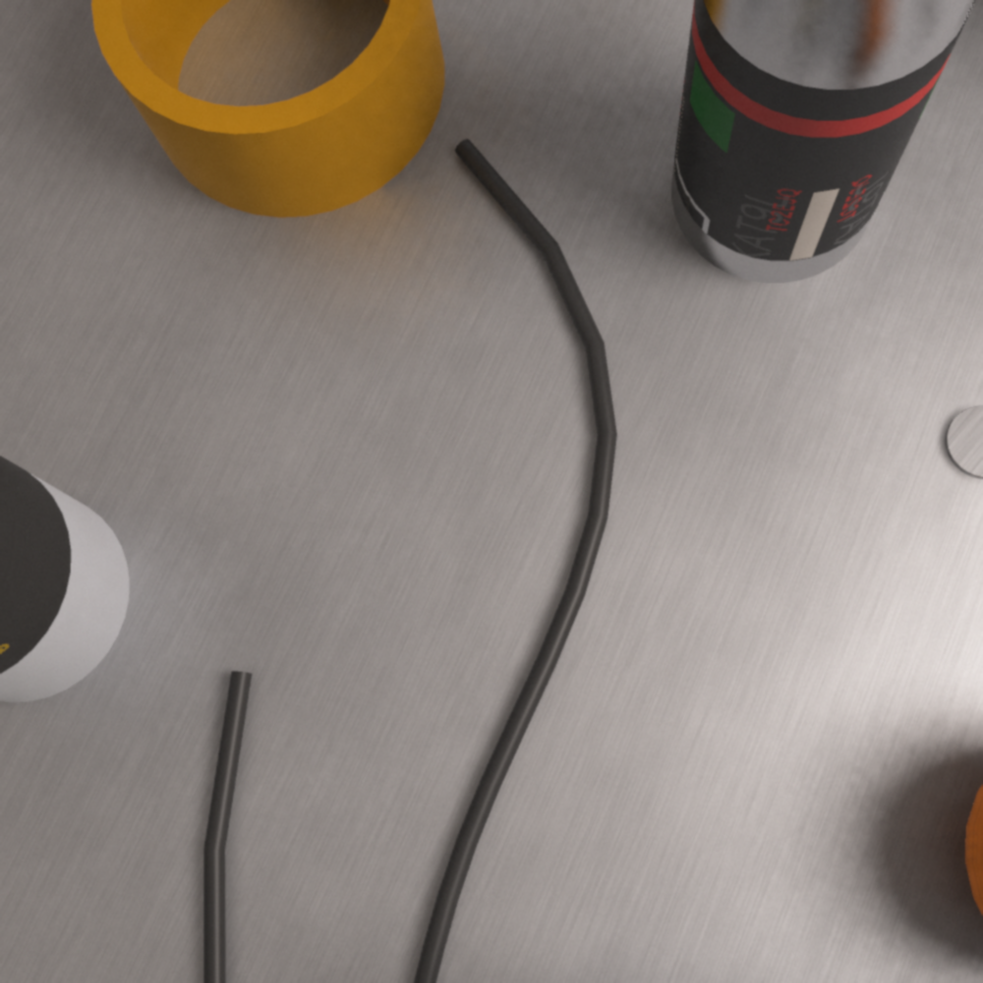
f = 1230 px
Question: how far away is the surface at <52, 470> from the camera in this shot
Measure in centimetres.
Answer: The distance between the lens and the surface at <52, 470> is 35.6 centimeters.

Question: Which object lies further away from the lens, the surface at <755, 14> or the surface at <775, 738>?
Answer: Comparing how far the surface at <755, 14> and the surface at <775, 738> are from the camera, the farther is the surface at <775, 738>.

Question: How long would a straight line from the surface at <807, 224> to the surface at <59, 485> be? Measure in centimetres.
Answer: The distance of the surface at <807, 224> from the surface at <59, 485> is about 22.0 centimeters.

Question: distance the surface at <302, 782> and the surface at <755, 14>
Measure in centimetres.
Answer: Going straight from the surface at <302, 782> to the surface at <755, 14> covers 21.8 centimeters.

Question: depth from camera for the surface at <302, 782>
Measure in centimetres.
Answer: Seen from the camera, the surface at <302, 782> lies at a depth of 32.9 centimeters.

Question: Camera-to-surface at <807, 224> range? Measure in centimetres.
Answer: The surface at <807, 224> sits 31.7 centimeters from the camera.

Question: Give the depth of the surface at <59, 485> relative to the camera. Measure in centimetres.
Answer: In camera coordinates, the surface at <59, 485> has a depth of 35.5 centimeters.

Question: Where along the depth axis is the surface at <98, 445>, counting from the camera? Measure in centimetres.
Answer: Along the camera's viewing axis, the surface at <98, 445> is 35.7 centimeters out.

